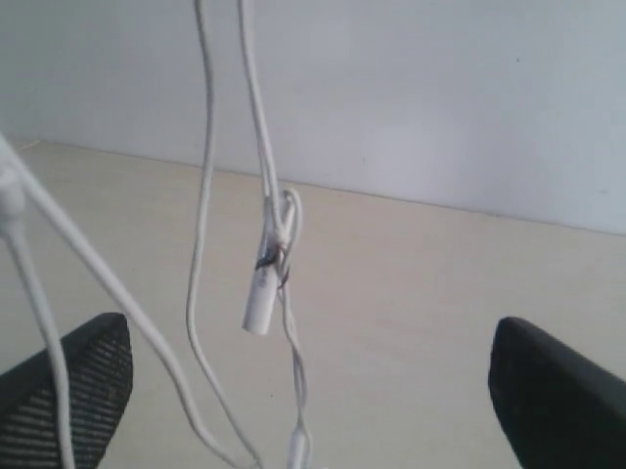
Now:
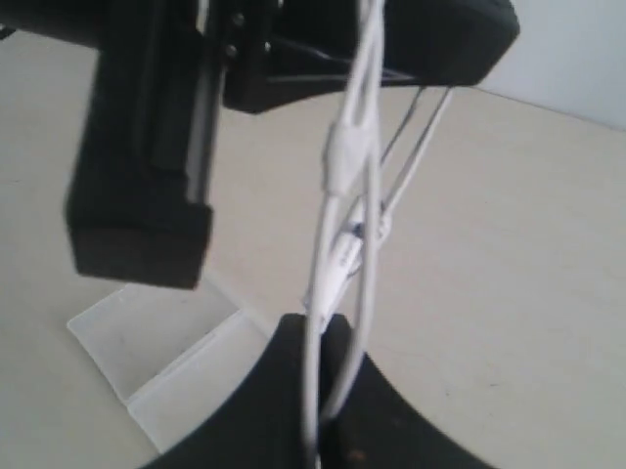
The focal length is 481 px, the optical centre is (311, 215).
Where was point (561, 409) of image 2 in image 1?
out of view
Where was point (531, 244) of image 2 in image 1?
[448, 340]
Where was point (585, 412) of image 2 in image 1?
out of view
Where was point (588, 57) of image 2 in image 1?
[462, 151]
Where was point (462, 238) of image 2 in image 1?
[375, 344]
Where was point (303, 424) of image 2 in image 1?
on the gripper
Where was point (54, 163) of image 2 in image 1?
out of view
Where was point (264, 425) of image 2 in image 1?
on the gripper
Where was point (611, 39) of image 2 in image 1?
[478, 132]
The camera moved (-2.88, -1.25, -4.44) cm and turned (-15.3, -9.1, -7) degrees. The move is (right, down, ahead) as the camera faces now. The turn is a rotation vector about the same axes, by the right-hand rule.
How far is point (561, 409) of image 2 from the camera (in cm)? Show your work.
Match in image 1: out of view, so can't triangulate
Depth by eye ≈ 32.6 cm
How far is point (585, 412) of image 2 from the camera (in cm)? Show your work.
Match in image 1: out of view, so can't triangulate
Depth by eye ≈ 32.3 cm
